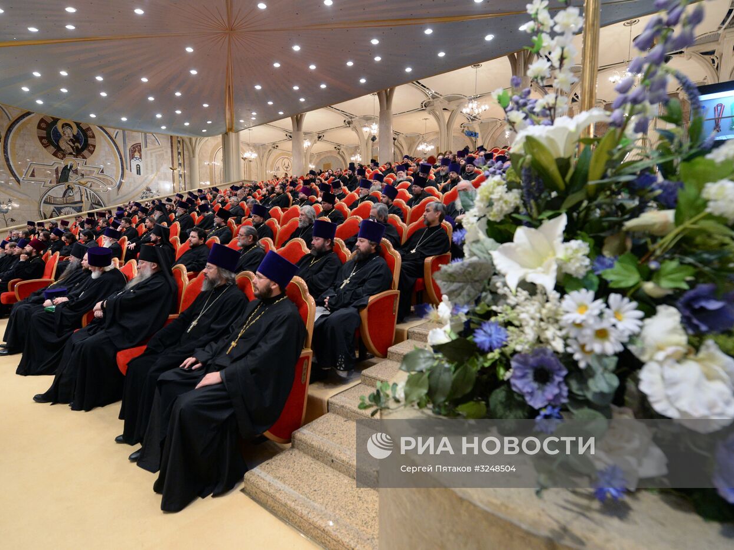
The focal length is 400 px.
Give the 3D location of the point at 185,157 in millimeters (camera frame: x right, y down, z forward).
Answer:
(-11394, -7329, 24988)

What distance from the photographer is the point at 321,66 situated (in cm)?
1276

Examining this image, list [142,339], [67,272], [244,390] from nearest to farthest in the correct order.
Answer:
[244,390]
[142,339]
[67,272]

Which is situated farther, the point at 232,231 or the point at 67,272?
the point at 232,231

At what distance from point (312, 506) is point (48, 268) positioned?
775cm

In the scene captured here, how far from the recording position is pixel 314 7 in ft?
29.5

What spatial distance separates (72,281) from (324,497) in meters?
6.01

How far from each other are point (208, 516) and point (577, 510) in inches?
91.5

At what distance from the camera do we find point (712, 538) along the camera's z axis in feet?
2.53

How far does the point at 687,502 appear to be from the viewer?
88 centimetres

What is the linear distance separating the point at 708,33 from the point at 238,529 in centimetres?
1846

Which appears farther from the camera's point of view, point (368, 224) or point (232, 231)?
point (232, 231)

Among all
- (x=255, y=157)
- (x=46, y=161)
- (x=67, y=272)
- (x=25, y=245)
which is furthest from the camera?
(x=255, y=157)

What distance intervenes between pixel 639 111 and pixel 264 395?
253 cm

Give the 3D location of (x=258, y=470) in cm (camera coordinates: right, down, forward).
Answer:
(-72, 129, 264)

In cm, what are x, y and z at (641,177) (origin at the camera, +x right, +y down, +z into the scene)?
(68, -24, 103)

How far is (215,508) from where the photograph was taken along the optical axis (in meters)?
2.50

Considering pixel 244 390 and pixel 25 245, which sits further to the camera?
pixel 25 245

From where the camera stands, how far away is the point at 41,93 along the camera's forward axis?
13.9 meters

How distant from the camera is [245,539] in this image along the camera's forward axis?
2249mm

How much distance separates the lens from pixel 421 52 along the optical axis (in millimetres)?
11736

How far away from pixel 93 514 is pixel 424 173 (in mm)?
10323

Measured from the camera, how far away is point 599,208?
1069 millimetres
